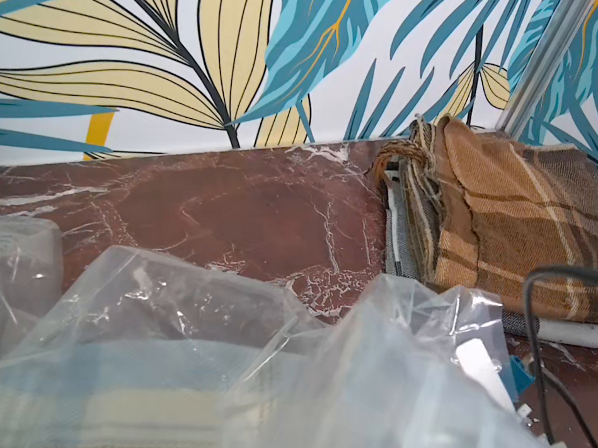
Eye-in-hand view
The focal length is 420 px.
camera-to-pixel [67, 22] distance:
43 cm
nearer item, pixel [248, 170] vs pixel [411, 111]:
Pixel [248, 170]
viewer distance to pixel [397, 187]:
52 cm
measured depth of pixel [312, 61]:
55 cm
